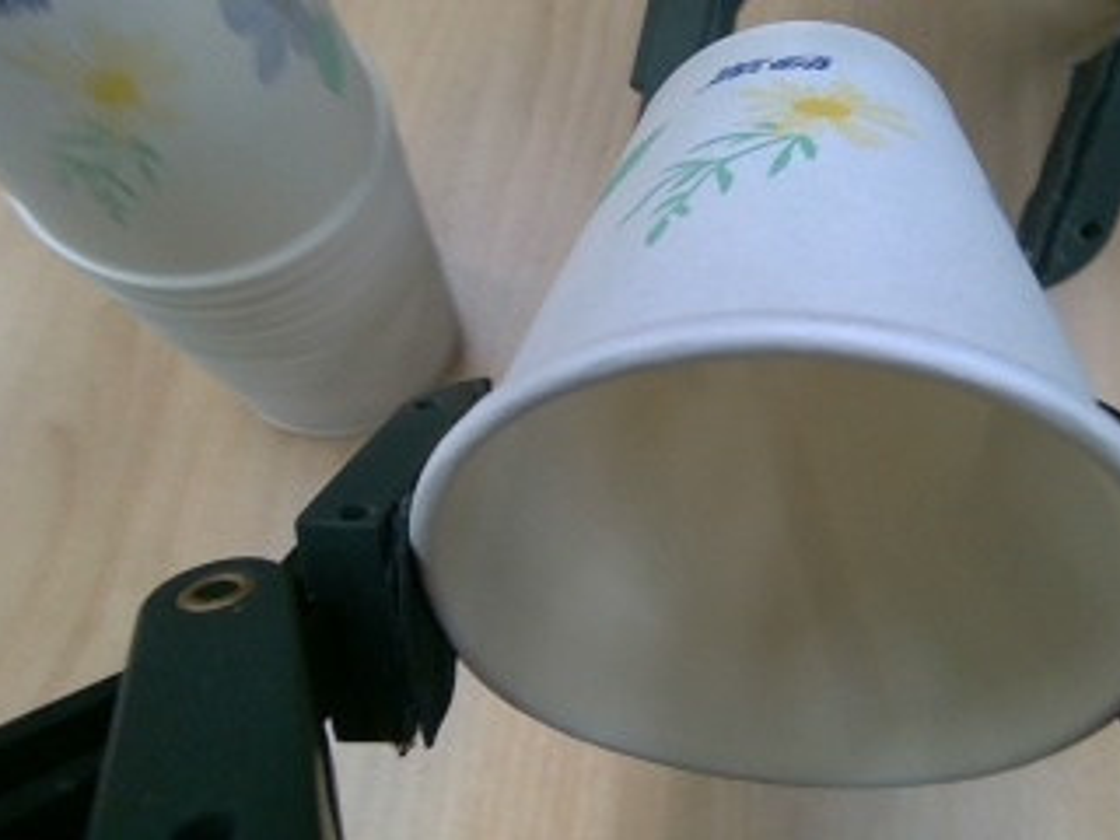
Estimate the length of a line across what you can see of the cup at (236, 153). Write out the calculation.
Physical size ~ 6.5 cm
Opposite edges: (88, 272), (359, 56)
Size in the image = sqrt((359 - 88)**2 + (272 - 56)**2) = 347 px
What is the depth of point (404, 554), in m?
0.07
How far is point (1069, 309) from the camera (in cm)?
27.0
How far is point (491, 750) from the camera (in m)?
0.21
